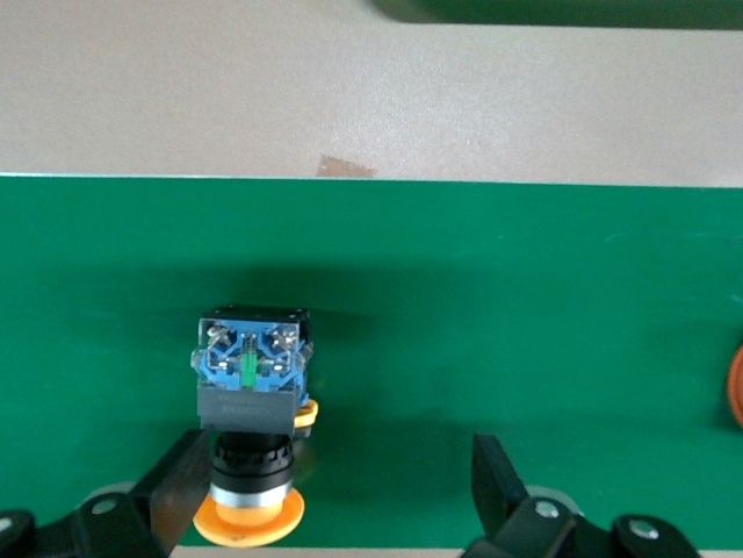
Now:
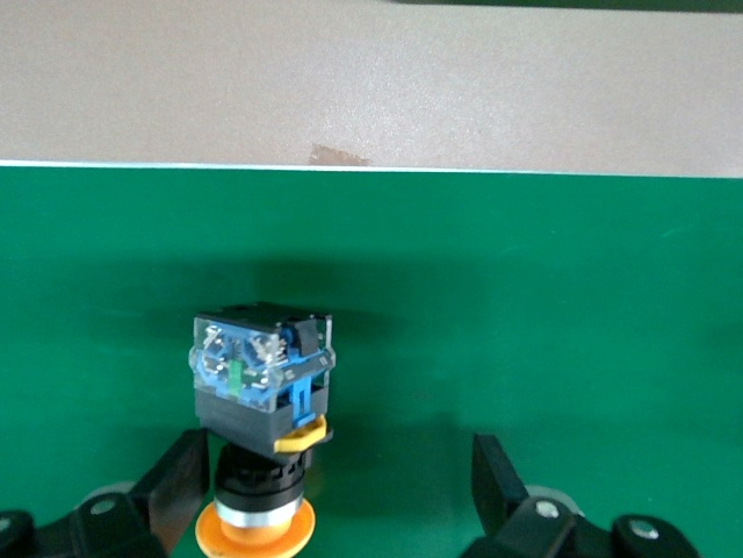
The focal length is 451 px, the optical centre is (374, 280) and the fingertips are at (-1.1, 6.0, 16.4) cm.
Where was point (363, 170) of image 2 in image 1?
[369, 179]
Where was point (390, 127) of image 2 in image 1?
[394, 138]
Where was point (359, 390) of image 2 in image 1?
[351, 388]
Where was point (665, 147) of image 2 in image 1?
[657, 156]
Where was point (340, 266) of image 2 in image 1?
[338, 272]
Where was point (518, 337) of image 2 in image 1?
[509, 338]
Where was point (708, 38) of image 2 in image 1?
[697, 54]
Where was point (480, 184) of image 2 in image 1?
[478, 193]
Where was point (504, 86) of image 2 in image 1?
[502, 100]
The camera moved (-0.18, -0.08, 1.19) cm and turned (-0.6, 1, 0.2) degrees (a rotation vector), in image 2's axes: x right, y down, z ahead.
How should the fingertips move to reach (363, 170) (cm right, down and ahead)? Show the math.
In image 1: (369, 179)
Lens distortion: small
With the camera's turn undone = (369, 179) rotated by (0.6, -1, -0.2) degrees = (361, 174)
Parallax in y = 174 - 170 = 4 px, too small to triangulate
Depth ≈ 14.9 cm
Right of the camera = (x - centre x) · depth / focal length = (363 - 374) · 14.9 / 451 = -0.4 cm
Down from the camera = (y - centre y) · depth / focal length = (170 - 280) · 14.9 / 451 = -3.6 cm
From the fingertips = (right, down, depth) - fingertips = (-0.4, -3.6, 14.9) - (-1.1, 6.0, 16.4) = (0.7, -9.6, -1.5) cm
Between the fingers? no
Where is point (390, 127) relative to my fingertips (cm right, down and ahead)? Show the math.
In image 1: (394, 138)
Lens distortion: small
With the camera's turn undone = (394, 138) rotated by (0.6, -1, -0.2) degrees = (386, 133)
Parallax in y = 133 - 127 = 6 px, too small to triangulate
Depth ≈ 21.5 cm
Right of the camera = (x - centre x) · depth / focal length = (390 - 374) · 21.5 / 451 = 0.8 cm
Down from the camera = (y - centre y) · depth / focal length = (127 - 280) · 21.5 / 451 = -7.3 cm
From the fingertips = (right, down, depth) - fingertips = (0.8, -7.3, 21.5) - (-1.1, 6.0, 16.4) = (1.9, -13.3, 5.1) cm
Between the fingers? no
